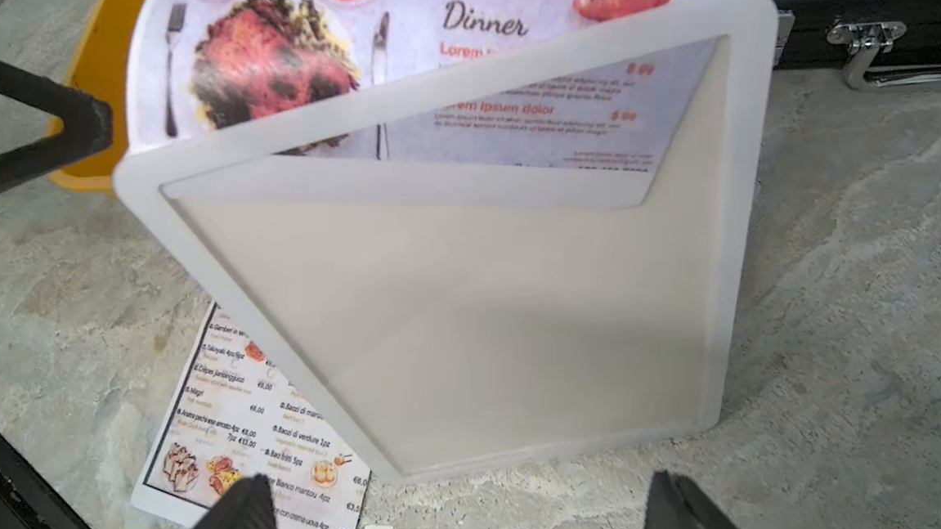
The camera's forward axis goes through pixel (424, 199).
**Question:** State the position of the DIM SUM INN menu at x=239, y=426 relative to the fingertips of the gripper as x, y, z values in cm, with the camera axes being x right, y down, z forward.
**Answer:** -12.0, 7.5, 22.5

